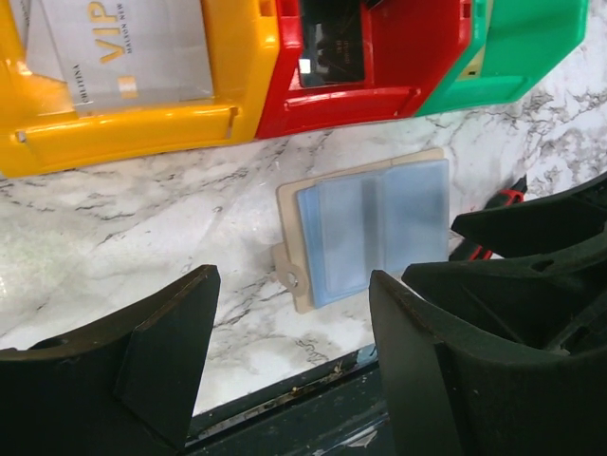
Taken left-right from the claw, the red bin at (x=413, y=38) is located 7.5 centimetres right.
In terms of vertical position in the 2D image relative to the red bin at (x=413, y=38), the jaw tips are further down.
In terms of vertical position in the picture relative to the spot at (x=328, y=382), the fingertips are further up.
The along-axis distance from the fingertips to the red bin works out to 16.2 centimetres.
